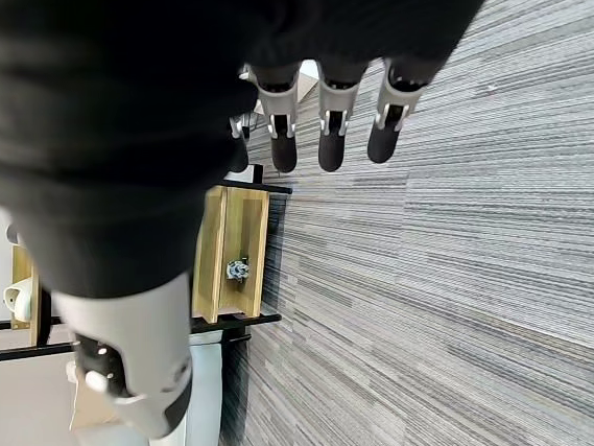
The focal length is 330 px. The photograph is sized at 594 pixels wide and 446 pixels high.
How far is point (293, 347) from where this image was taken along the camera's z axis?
1.159 m

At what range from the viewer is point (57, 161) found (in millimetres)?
40

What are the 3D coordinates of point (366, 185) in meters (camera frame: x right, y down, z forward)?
(0.193, -0.103, 0.920)

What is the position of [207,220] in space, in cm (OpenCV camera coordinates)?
(-33.9, -0.7, 120.4)

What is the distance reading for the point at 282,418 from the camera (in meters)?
1.189

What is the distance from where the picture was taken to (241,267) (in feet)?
4.250

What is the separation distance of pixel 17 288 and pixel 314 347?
921 millimetres

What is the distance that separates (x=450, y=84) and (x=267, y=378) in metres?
1.179

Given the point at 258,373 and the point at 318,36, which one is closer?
the point at 318,36

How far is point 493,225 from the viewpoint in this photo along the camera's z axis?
0.644 meters

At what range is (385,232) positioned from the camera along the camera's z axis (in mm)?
855

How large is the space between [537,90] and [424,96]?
0.764ft

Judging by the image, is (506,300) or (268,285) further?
(268,285)

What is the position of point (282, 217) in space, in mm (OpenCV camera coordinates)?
(-57, -20, 1283)

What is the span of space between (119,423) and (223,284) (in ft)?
3.015

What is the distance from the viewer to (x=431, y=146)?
0.762 m

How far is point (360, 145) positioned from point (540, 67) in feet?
1.407

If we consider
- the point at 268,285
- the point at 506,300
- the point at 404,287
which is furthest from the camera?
the point at 268,285

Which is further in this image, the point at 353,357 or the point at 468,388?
the point at 353,357

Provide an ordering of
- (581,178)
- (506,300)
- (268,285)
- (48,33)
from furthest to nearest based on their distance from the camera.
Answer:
(268,285) > (506,300) > (581,178) > (48,33)

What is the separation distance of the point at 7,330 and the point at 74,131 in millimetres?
1544

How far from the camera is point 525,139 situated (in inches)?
23.93

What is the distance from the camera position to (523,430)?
0.570 meters
